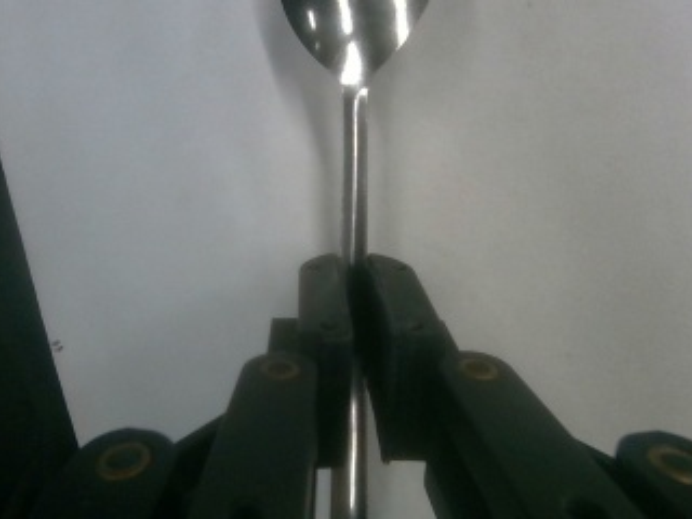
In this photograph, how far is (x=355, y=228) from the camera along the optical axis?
0.105 metres

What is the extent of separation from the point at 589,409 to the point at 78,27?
166 mm

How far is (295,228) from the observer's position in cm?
12.1

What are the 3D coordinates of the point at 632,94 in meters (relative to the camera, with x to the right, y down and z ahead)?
(0.075, -0.044, 0.129)

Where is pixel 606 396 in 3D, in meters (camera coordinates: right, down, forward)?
(0.067, 0.035, 0.126)

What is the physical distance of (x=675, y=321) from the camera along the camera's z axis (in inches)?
5.04

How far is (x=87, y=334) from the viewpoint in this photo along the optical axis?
11.6 cm

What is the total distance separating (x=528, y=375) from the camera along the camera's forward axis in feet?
0.408

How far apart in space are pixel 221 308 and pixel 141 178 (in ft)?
0.130

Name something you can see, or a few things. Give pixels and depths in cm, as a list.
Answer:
- spoon (351,42): 9.0 cm

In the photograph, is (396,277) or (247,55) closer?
(396,277)

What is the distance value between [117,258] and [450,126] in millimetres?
93

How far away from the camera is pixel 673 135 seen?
0.129 m

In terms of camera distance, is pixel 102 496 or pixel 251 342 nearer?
pixel 102 496

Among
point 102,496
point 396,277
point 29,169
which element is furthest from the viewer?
point 29,169

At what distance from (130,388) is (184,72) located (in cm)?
8.3

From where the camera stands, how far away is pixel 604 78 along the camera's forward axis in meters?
0.128

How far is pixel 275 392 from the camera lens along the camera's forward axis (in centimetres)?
6.4
